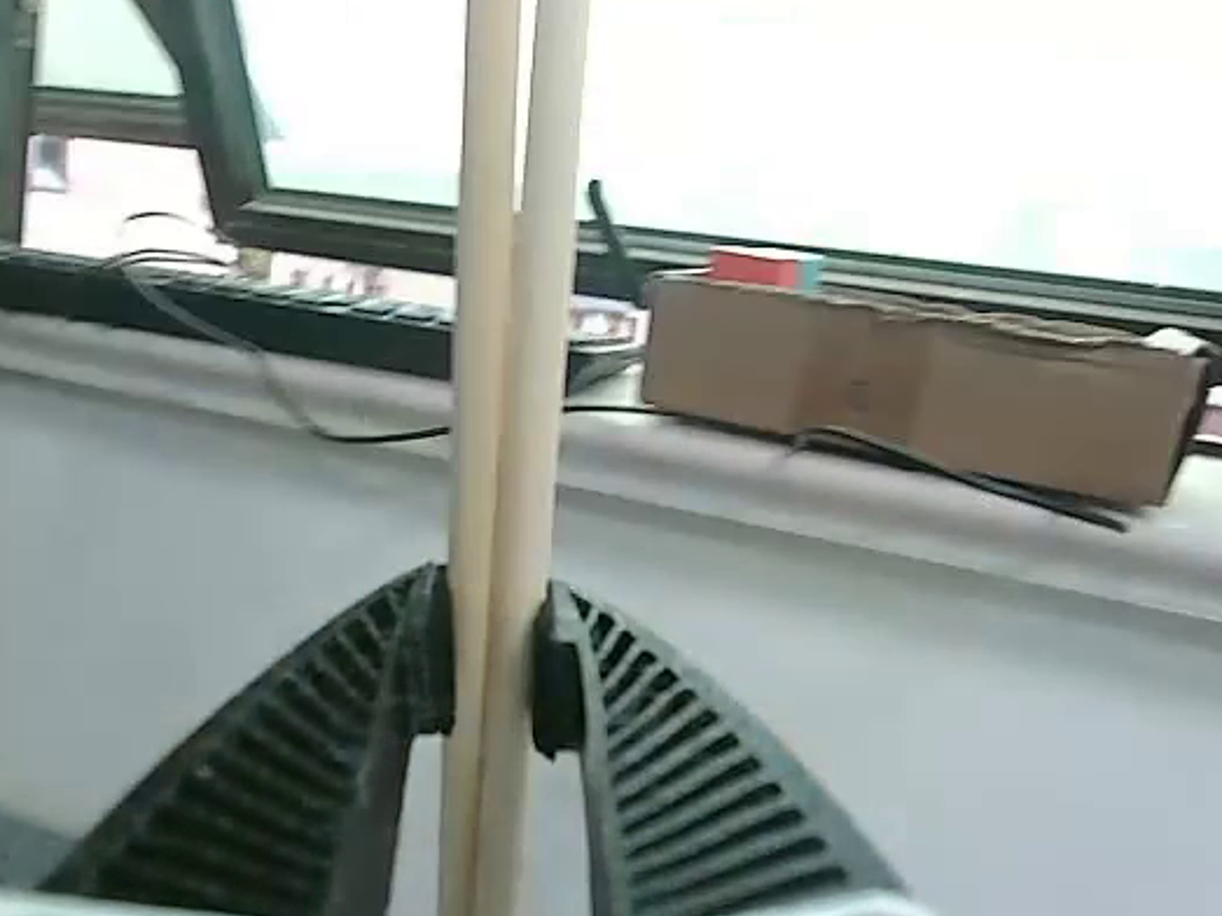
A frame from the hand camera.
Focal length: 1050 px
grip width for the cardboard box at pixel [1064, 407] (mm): 47
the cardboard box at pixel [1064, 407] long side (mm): 171
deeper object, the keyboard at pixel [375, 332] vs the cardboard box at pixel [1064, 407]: keyboard
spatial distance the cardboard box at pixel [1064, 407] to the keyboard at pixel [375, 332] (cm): 24.8
